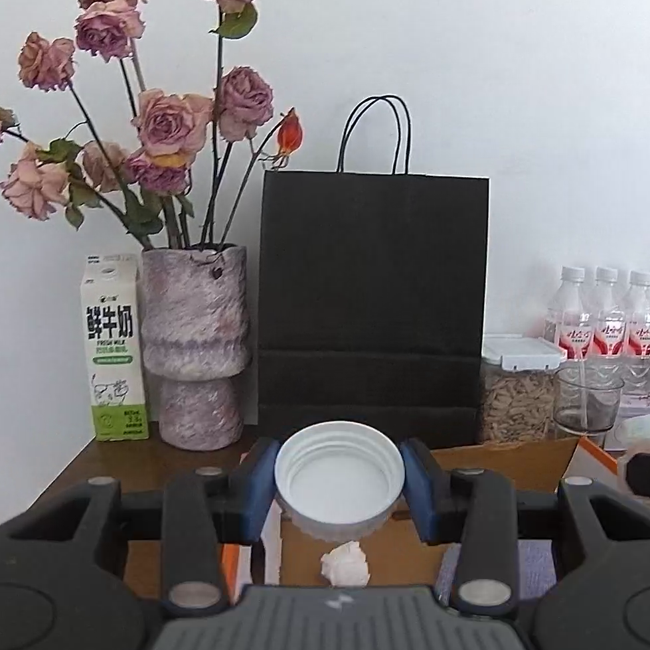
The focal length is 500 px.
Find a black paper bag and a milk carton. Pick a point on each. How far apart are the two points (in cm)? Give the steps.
Black paper bag: at (372, 265), depth: about 54.4 cm
Milk carton: at (107, 289), depth: about 54.8 cm
Gap across the image: about 31.7 cm
Depth gap = 54.8 - 54.4 = 0.4 cm
Distance = sqrt(gap across the image^2 + depth gap^2) = sqrt(31.7^2 + 0.4^2) = 31.7 cm
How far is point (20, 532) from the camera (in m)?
0.070
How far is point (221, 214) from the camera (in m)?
0.618
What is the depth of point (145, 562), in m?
0.357
